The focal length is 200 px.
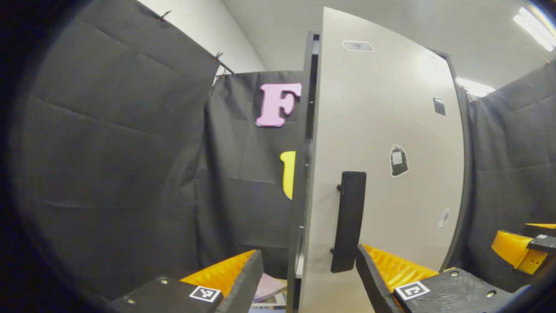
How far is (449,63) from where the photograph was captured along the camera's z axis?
0.278 metres

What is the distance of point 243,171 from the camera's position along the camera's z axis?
1045mm

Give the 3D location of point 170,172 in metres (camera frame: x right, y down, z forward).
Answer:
(-0.566, 0.097, 0.893)

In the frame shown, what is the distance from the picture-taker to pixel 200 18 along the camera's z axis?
1350 mm

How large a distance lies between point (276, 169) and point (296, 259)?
707 millimetres

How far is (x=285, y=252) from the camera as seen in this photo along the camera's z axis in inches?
35.73

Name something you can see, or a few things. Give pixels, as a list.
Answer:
- cabinet door (381,170)

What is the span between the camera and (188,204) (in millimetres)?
946

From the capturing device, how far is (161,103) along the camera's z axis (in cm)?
83.9

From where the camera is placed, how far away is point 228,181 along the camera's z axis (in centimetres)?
103.3

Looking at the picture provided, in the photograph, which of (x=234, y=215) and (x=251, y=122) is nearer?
(x=234, y=215)

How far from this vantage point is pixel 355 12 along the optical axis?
1435 millimetres

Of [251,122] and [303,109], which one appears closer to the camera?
[303,109]

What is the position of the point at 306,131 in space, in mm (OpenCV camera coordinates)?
(57, -56, 378)

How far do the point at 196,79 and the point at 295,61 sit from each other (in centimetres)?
224.6

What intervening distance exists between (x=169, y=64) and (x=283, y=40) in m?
2.044

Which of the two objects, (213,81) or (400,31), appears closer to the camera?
(213,81)

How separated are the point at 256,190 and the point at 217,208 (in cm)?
25.0
